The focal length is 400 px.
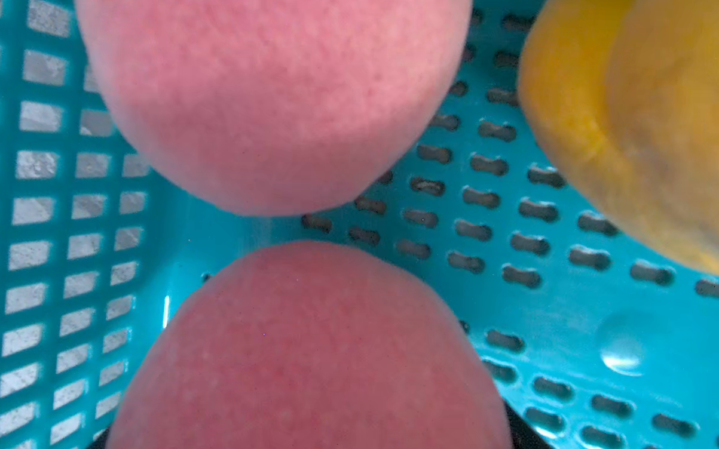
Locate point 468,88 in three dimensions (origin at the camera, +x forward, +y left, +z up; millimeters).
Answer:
(112, -29, 36)

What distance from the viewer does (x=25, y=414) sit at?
0.107m

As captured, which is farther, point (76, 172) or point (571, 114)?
point (76, 172)

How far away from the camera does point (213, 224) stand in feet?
0.423

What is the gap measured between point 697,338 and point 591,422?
0.034 m

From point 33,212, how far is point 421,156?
0.341ft

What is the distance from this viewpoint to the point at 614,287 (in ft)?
0.379

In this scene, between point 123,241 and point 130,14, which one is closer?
point 130,14

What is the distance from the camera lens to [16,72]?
0.255 feet

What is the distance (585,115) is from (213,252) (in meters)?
0.109

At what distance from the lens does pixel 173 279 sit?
13.4 centimetres

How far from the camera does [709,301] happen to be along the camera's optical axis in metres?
0.113

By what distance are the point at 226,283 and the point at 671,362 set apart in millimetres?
117

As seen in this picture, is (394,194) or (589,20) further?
(394,194)

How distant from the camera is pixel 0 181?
8.1 centimetres

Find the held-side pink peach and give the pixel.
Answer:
(302, 414)

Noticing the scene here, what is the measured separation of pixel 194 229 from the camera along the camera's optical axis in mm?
130

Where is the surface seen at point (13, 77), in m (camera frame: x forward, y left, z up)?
(0.077, 0.075, 0.029)
